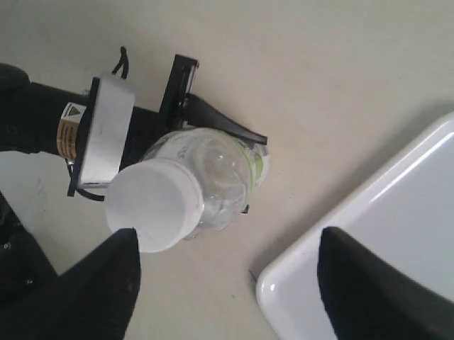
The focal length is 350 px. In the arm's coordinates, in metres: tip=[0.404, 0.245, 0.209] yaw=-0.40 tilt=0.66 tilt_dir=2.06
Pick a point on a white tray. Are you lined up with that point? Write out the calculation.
White tray: at (399, 214)
Spot straight below the gripper: (352, 204)
Gap right in the picture ≈ 0.037 m
Gap up in the picture ≈ -0.006 m
Picture right, in the arm's axes = (cos(yaw), sin(yaw)) = (cos(-0.40), sin(-0.40)) = (0.921, -0.389)
Picture up, in the arm's axes = (-sin(yaw), cos(yaw)) = (0.389, 0.921)
Move = gap right × picture right + gap up × picture up = 0.037 × (0.921, -0.389) + (-0.006) × (0.389, 0.921) = (0.032, -0.020) m
Target = tip + move = (0.404, 0.245) + (0.032, -0.020) = (0.436, 0.225) m
Distance to move = √(0.032² + (-0.020)²) = 0.038 m
Lined up (within 0.02 m)? 0.038 ≥ 0.02, so no
